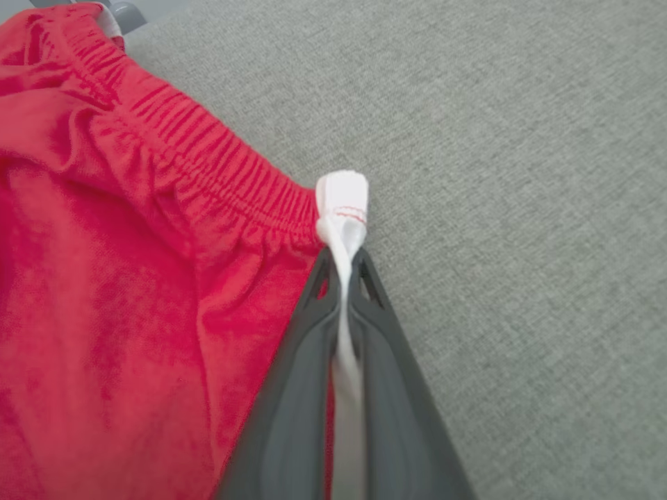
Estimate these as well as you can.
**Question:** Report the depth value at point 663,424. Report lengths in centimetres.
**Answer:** about 8.5 centimetres

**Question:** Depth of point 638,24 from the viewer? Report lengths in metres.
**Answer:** about 0.132 metres

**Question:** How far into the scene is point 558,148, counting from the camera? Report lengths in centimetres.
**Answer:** about 11.4 centimetres

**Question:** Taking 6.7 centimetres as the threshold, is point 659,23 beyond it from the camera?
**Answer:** yes

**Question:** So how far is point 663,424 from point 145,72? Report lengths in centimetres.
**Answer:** about 20.4 centimetres

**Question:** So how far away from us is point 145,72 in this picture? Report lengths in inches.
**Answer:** about 5.1 inches

